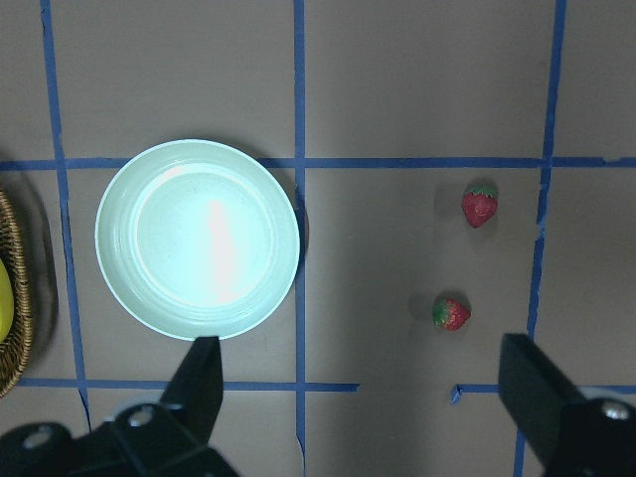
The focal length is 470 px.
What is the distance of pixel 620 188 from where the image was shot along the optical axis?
1.483 feet

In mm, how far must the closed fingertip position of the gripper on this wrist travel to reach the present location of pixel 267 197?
306

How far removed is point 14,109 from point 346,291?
14.66 inches

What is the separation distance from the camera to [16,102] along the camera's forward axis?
1.476 ft

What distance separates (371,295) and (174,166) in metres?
0.233

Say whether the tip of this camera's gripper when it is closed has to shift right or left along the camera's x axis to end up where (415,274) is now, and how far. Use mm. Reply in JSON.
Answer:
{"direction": "right", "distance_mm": 80}

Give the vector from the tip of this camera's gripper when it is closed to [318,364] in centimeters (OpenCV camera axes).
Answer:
(-1.9, 9.7, 33.4)

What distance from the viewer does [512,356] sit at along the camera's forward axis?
0.136m

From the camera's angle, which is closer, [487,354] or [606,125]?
[606,125]

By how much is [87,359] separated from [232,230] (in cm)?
21.7

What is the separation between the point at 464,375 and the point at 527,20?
353mm

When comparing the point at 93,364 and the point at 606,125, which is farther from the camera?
the point at 93,364

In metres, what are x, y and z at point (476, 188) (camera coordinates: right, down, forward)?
(0.147, -0.047, 0.454)

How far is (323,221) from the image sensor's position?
0.464 m

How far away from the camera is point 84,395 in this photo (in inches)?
19.96

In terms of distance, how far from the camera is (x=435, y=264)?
47.0cm

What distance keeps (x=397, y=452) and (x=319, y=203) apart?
0.946 ft

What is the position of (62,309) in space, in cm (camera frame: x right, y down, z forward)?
(-27.8, 7.7, 48.9)

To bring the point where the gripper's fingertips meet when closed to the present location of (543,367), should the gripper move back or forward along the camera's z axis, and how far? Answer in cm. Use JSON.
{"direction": "back", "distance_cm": 3.7}

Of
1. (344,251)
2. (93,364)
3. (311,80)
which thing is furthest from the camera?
(93,364)

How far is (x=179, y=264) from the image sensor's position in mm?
470

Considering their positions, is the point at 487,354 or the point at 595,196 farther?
the point at 487,354

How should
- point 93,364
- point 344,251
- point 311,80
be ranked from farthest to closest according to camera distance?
point 93,364 > point 344,251 > point 311,80

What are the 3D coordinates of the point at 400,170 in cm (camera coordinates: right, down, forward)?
(7.3, -6.5, 45.3)

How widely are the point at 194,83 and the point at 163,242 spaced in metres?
0.158

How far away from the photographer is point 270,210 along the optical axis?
1.483ft

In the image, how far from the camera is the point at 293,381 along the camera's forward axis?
1.632 ft
